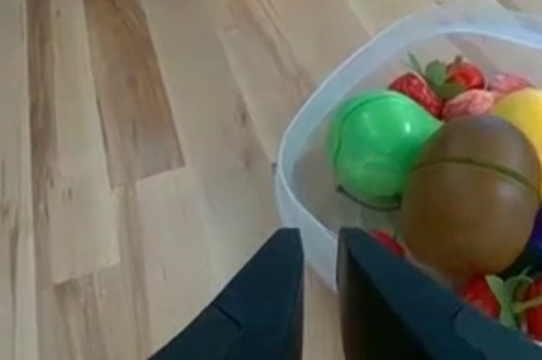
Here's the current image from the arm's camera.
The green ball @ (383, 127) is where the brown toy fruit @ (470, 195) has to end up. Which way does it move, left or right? Left
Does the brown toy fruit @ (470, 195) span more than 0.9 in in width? Yes
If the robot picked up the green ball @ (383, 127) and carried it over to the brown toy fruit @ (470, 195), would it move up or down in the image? Down
